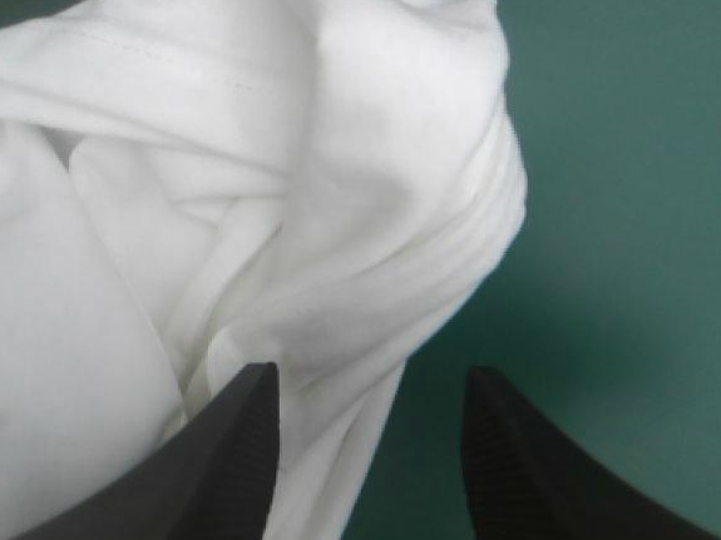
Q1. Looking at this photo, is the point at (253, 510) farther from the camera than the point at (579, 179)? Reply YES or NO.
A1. NO

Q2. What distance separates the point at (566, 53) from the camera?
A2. The camera sees the point at (566, 53) at a depth of 13.9 centimeters.

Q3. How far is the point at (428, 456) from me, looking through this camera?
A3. From the viewpoint of this photo, the point at (428, 456) is 15.5 centimeters away.

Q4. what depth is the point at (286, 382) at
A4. From where the picture was taken, the point at (286, 382) is about 13.6 centimeters away.

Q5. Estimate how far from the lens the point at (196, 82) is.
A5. Along the camera's viewing axis, the point at (196, 82) is 13.0 centimeters out.

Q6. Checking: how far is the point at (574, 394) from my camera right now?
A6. The estimated depth of the point at (574, 394) from the camera is 14.8 centimeters.

